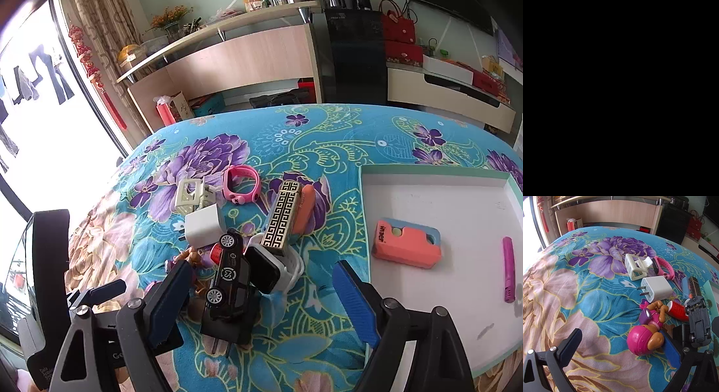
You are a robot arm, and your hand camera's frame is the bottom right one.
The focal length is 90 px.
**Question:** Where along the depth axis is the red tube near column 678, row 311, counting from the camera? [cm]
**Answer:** 12.8

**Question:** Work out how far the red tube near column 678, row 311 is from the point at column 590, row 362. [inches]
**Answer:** 6.0

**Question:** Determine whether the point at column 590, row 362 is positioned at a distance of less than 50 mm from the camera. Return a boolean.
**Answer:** false

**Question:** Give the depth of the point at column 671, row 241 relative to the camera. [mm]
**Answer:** 307

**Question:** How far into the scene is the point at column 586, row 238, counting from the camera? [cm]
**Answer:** 27.5

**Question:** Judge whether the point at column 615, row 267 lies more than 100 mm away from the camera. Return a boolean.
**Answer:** true

